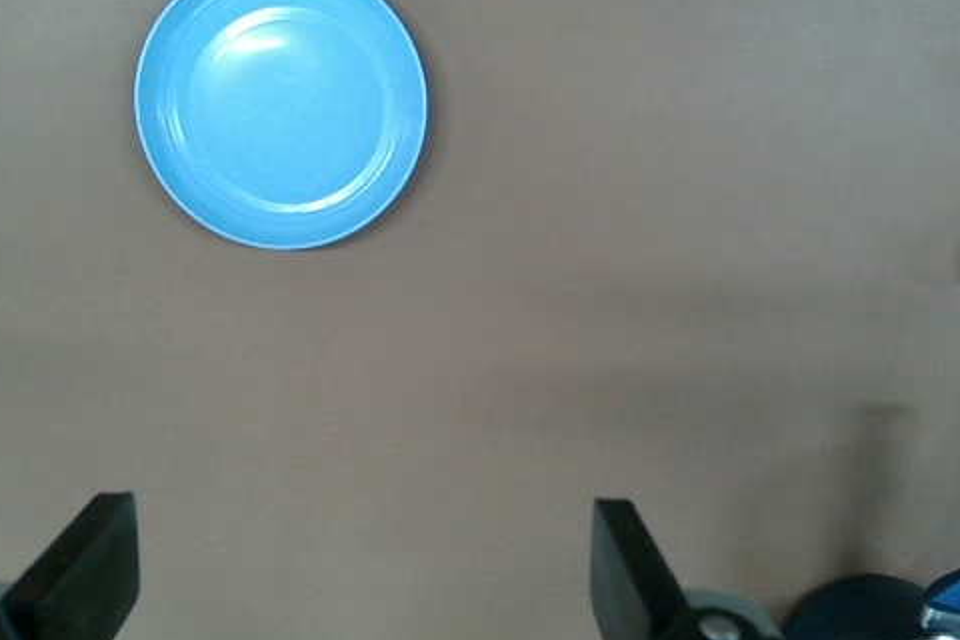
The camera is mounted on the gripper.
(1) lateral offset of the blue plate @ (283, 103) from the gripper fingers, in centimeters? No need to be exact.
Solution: 8 cm to the left.
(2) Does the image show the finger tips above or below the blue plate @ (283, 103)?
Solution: Below.
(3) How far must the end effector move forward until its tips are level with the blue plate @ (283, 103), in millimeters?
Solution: Roughly 397 mm.
